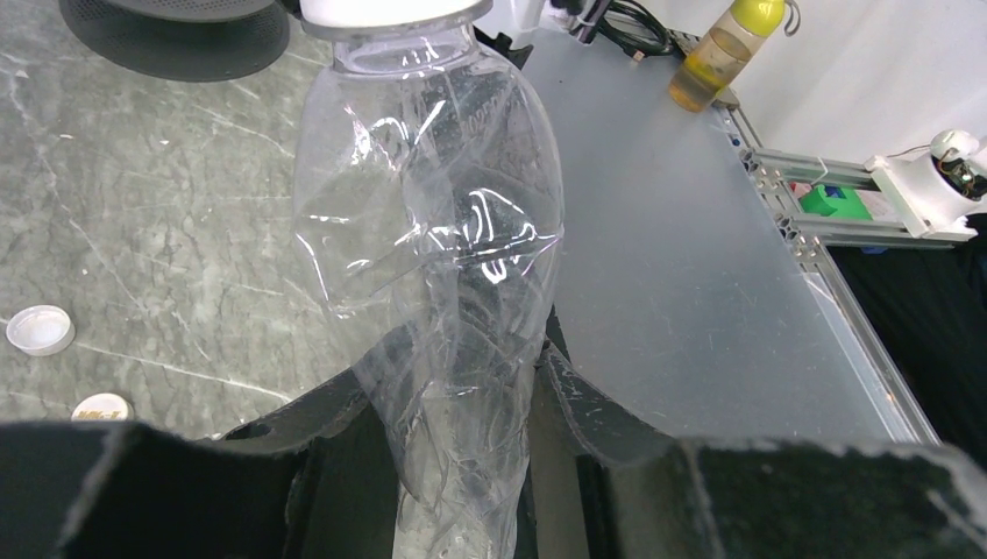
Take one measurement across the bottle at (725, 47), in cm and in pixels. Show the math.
Actual size: about 6.9 cm
Opposite edges: (707, 32), (745, 63)
Size in the image = sqrt((745 - 707)^2 + (63 - 32)^2) = 49 px
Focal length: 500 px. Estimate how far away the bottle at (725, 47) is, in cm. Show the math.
Depth = focal length * actual size / size in the image = 500 * 6.9 / 49 = 70.4 cm
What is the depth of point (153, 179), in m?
0.408
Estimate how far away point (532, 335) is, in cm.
11.2
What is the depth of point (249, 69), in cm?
49.8
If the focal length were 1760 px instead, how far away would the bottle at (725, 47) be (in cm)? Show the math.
Depth = focal length * actual size / size in the image = 1760 * 6.9 / 49 = 247.8 cm
